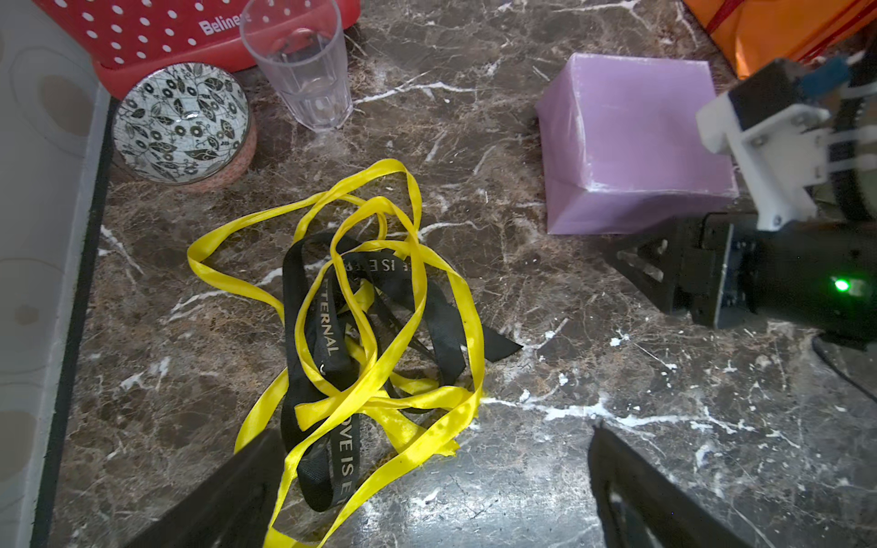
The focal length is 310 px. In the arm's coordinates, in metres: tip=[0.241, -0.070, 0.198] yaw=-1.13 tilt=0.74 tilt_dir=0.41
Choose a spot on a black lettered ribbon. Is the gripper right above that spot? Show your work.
Black lettered ribbon: pixel (327, 332)
Spot straight below the gripper: (429, 396)
Gap right in the picture ≈ -0.087 m
Gap up in the picture ≈ 0.049 m
Picture right, in the arm's axes = (cos(yaw), sin(yaw)) = (cos(-1.13), sin(-1.13)) = (0.427, -0.904)
Picture up, in the arm's axes = (-sin(yaw), cos(yaw)) = (0.904, 0.427)
Move = gap right × picture right + gap up × picture up = -0.087 × (0.427, -0.904) + 0.049 × (0.904, 0.427) = (0.007, 0.100) m
Target = tip + move = (0.241, -0.070) + (0.007, 0.100) = (0.248, 0.030) m
Length of the move = √(0.007² + 0.100²) = 0.100 m
Lined up (within 0.02 m)? 0.100 ≥ 0.02, so no
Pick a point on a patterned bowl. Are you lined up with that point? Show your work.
Patterned bowl: pixel (183, 123)
Spot straight below the gripper: (429, 396)
Gap right in the picture ≈ -0.248 m
Gap up in the picture ≈ 0.244 m
Picture right, in the arm's axes = (cos(yaw), sin(yaw)) = (cos(-1.13), sin(-1.13)) = (0.427, -0.904)
Picture up, in the arm's axes = (-sin(yaw), cos(yaw)) = (0.904, 0.427)
Move = gap right × picture right + gap up × picture up = -0.248 × (0.427, -0.904) + 0.244 × (0.904, 0.427) = (0.115, 0.328) m
Target = tip + move = (0.241, -0.070) + (0.115, 0.328) = (0.356, 0.258) m
Length of the move = √(0.115² + 0.328²) = 0.348 m
Lined up (within 0.02 m)? 0.348 ≥ 0.02, so no
